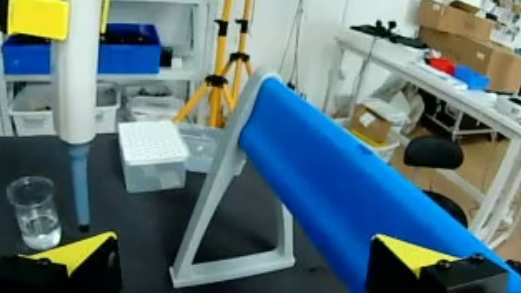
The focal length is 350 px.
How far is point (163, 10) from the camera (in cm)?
220.3
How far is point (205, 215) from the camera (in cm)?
35.9
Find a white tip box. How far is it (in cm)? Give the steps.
Position in the image: (152, 153)
Opposite edges: (120, 156), (188, 156)
Span in pixels = 188 - 120 = 68 px
Physical span ≈ 11.1 cm
Distance from the camera = focal length * physical span / span in pixels = 350 * 11.1 / 68 = 57.1 cm
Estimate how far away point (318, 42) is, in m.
2.755
